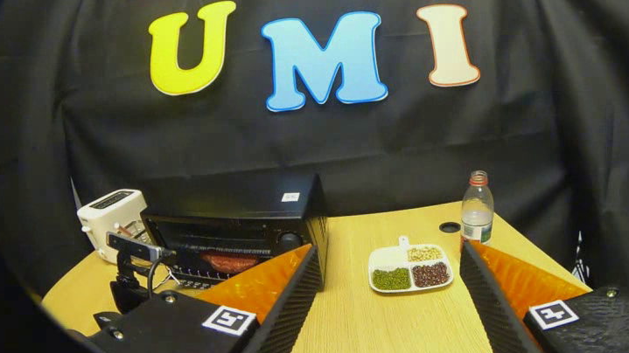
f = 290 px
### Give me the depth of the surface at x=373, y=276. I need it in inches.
Maybe 18.9 inches.

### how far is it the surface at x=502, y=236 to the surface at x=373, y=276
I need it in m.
I'd say 0.303 meters.

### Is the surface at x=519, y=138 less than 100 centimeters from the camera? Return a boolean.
true

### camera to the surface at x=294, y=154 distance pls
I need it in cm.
Approximately 75.1 centimeters.

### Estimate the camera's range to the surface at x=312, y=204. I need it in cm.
51.6 centimeters.

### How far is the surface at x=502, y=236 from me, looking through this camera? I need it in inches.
Approximately 20.0 inches.

